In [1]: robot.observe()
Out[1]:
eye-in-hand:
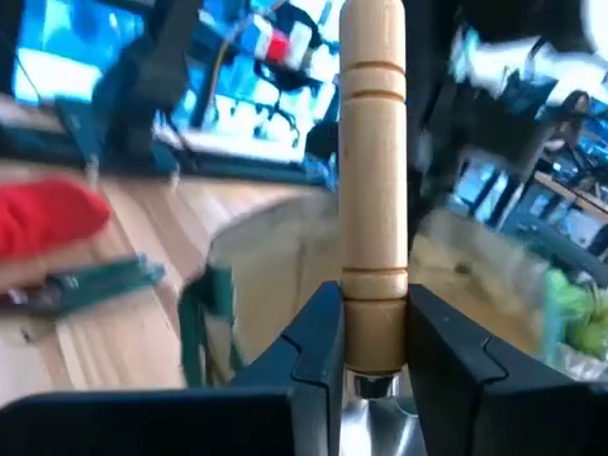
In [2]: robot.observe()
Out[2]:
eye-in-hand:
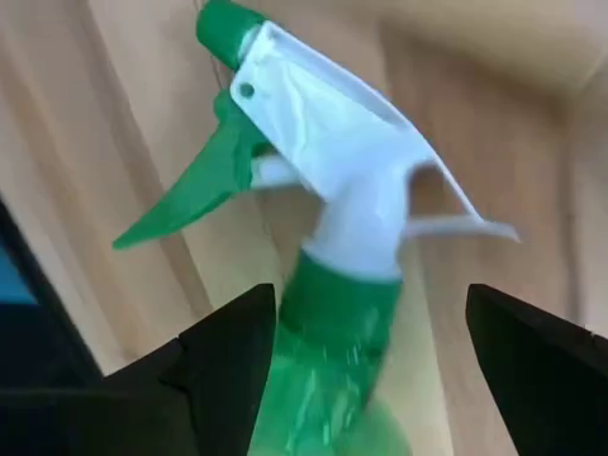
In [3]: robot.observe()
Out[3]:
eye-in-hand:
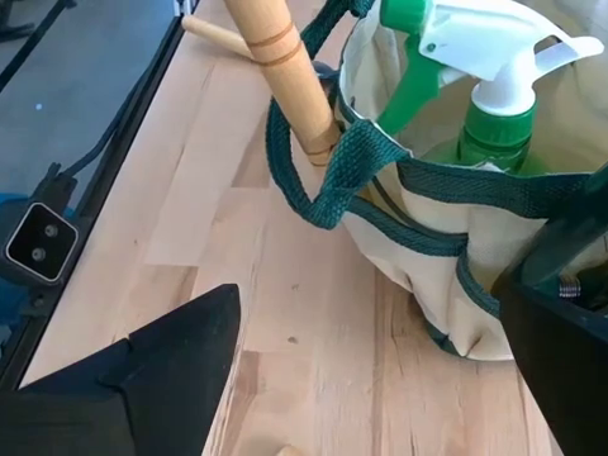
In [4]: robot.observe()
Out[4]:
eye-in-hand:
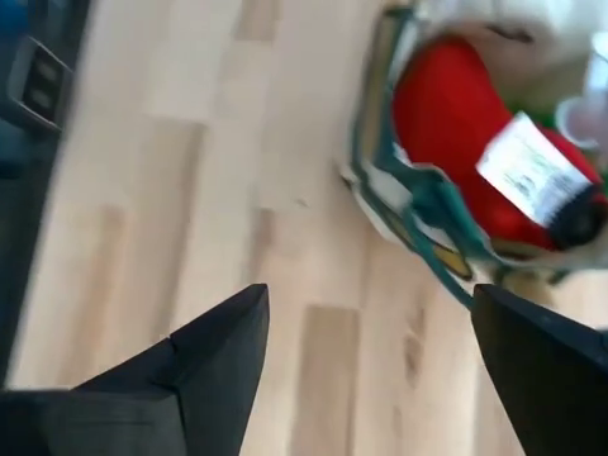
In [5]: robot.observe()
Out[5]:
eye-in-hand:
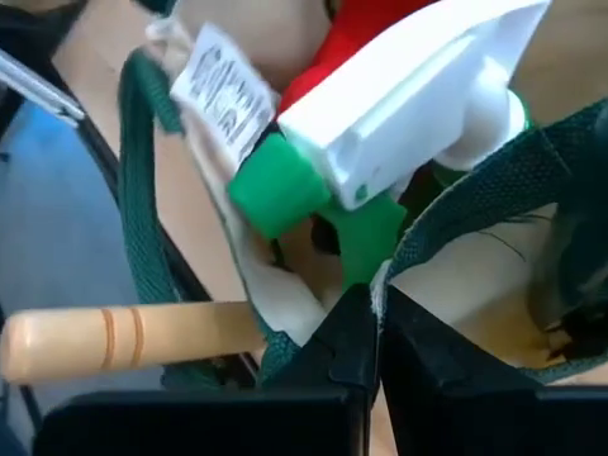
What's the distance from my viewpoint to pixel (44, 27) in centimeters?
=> Roughly 46.8 cm from the viewpoint.
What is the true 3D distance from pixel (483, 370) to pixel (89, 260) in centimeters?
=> The distance is about 194.0 cm.
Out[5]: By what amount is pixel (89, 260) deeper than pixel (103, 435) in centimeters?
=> By about 173.3 cm.
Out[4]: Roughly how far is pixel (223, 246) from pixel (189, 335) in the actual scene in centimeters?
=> The distance is about 22.4 cm.
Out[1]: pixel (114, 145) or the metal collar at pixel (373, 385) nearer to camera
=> the metal collar at pixel (373, 385)
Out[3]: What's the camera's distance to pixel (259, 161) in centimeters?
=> Its depth is about 34.5 cm.
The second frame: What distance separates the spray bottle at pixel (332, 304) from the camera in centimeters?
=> The depth is 10.7 cm.
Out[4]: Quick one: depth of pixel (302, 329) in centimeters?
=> 29.3 cm.
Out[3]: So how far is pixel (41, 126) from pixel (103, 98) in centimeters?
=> Straight line: 26.8 cm.
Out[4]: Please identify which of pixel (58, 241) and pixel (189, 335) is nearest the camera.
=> pixel (189, 335)
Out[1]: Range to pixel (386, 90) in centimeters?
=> I'd estimate 9.0 cm.
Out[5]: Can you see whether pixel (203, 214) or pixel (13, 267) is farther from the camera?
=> pixel (13, 267)
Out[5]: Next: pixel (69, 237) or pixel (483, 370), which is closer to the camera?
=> Going with pixel (483, 370).
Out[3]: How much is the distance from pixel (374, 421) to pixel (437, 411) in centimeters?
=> My estimate is 3.6 cm.
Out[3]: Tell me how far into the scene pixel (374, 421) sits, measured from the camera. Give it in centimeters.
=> It's 22.7 cm away.
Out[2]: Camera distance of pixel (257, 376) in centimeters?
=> 9.0 cm from the camera.
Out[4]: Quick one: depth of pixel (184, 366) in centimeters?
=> The camera is 6.5 cm from pixel (184, 366).
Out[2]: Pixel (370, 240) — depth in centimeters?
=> It's 10.2 cm away.
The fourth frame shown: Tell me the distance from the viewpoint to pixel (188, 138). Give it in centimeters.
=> Looks like 30.6 cm.
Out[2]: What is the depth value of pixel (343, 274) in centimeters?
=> 10.4 cm or so.
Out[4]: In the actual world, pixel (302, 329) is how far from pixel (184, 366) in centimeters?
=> That's roughly 23.4 cm.
